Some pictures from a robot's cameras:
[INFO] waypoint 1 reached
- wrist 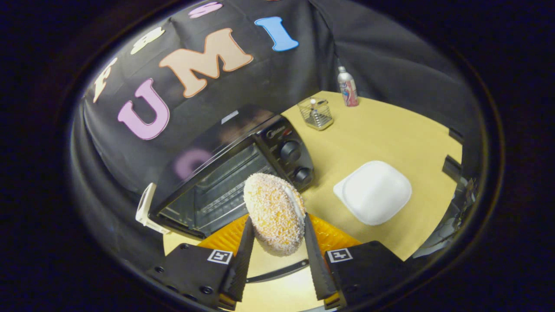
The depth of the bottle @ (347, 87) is sixteen inches.
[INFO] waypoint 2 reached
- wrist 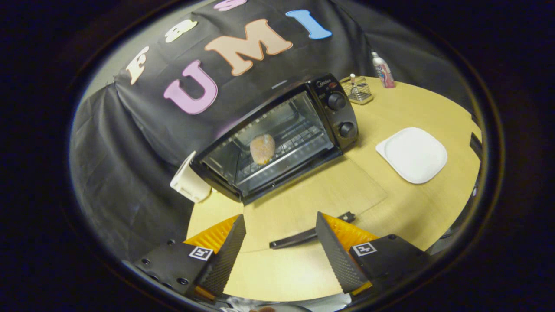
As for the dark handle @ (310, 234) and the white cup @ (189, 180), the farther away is the white cup.
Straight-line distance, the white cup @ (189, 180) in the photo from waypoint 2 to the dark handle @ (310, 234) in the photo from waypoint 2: nineteen inches.
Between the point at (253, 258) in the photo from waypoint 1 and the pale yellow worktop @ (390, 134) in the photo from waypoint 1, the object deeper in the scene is the pale yellow worktop @ (390, 134) in the photo from waypoint 1.
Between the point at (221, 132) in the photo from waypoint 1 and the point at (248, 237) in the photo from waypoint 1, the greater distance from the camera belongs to the point at (221, 132) in the photo from waypoint 1.
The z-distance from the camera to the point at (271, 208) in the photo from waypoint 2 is twelve inches.
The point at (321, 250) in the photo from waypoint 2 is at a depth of seven inches.
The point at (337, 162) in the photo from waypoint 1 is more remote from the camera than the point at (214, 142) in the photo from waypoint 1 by four inches.
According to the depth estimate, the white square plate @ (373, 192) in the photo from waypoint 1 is nine inches from the camera.
